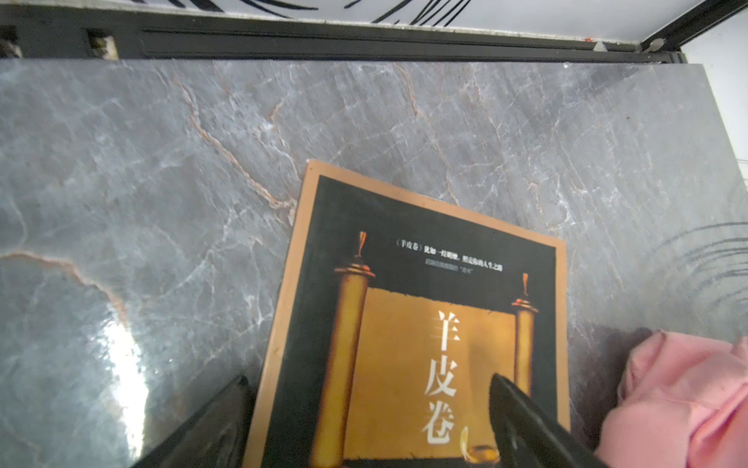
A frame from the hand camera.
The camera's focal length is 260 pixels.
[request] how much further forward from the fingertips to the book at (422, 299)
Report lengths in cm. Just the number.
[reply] 3.0
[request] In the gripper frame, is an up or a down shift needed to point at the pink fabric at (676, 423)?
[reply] down
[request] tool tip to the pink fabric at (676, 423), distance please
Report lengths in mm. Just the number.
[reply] 161
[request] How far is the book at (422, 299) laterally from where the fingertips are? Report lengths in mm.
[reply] 23 to the right
